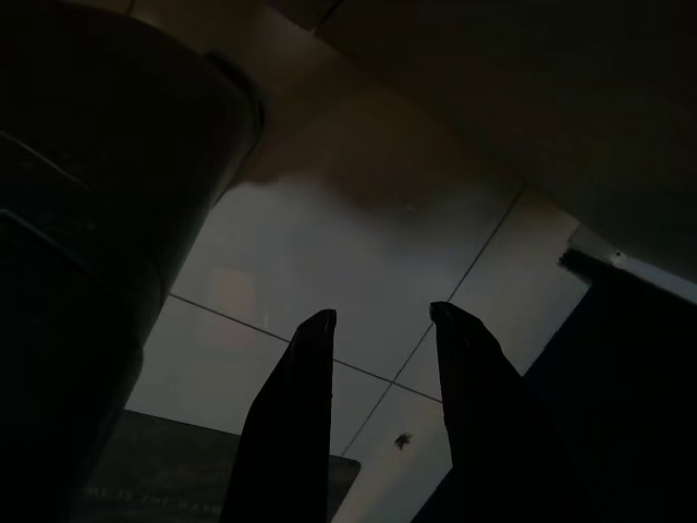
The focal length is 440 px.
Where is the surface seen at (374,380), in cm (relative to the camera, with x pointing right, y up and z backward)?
(4.3, -22.8, -79.1)

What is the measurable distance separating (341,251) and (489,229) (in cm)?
24.6

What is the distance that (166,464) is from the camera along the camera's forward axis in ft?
2.516

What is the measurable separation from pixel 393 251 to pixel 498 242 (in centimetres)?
17.7

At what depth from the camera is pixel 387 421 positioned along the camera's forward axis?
2.712ft

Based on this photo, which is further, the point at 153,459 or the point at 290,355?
the point at 153,459

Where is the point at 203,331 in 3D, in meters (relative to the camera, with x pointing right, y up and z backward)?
(-0.235, -0.125, -0.705)

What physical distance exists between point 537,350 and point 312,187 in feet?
1.726

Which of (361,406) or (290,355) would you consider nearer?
(290,355)

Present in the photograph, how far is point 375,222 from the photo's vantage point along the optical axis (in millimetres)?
682

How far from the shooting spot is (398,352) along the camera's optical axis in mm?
782

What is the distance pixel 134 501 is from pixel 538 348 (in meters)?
0.780

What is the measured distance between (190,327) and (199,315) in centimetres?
2.7

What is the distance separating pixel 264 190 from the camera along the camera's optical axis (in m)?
0.631

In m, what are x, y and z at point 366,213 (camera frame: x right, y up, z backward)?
(0.025, 0.061, -0.673)

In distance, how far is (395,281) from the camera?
28.74 inches

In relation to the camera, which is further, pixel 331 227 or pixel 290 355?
pixel 331 227

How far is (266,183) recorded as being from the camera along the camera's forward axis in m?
0.628

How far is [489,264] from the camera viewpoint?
743 mm

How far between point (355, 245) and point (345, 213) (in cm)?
5.7

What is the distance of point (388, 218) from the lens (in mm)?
682
